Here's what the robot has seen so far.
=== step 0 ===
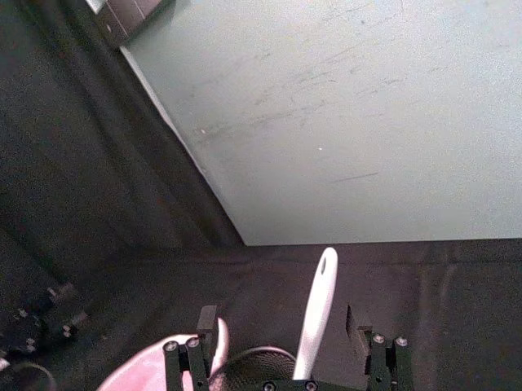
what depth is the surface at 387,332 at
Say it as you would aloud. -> Thirty-two centimetres.
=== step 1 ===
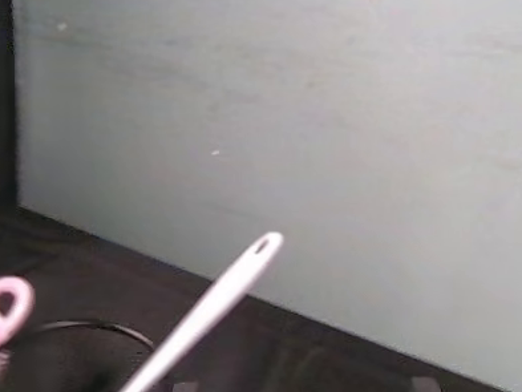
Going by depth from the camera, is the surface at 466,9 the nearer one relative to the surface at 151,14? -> Yes.
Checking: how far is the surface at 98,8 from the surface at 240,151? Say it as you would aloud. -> Thirty-two centimetres.
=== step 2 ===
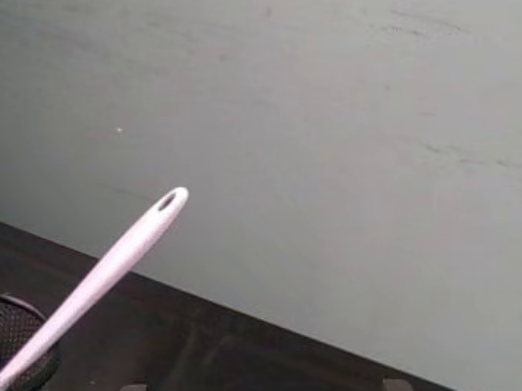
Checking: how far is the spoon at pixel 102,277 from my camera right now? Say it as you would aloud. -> Twenty-four centimetres.
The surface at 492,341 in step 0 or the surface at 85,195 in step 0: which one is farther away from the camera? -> The surface at 85,195 in step 0.
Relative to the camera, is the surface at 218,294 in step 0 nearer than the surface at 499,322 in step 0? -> No.
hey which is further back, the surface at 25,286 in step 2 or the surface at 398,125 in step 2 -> The surface at 398,125 in step 2.
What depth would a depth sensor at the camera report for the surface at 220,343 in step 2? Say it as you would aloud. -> Forty-six centimetres.
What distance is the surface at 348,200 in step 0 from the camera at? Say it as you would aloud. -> Eighty-two centimetres.
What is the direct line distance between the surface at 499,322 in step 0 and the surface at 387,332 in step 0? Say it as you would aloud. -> Ten centimetres.
